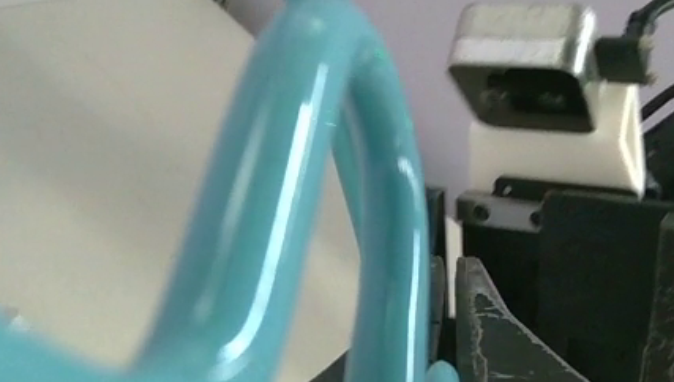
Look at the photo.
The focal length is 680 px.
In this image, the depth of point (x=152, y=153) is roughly 28.8 in.
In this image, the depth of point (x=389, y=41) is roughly 34.5 in.
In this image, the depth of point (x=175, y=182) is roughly 28.4 in.
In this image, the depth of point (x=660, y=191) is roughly 9.9 in.
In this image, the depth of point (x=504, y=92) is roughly 7.7 in.
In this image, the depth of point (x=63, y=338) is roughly 22.5 in.
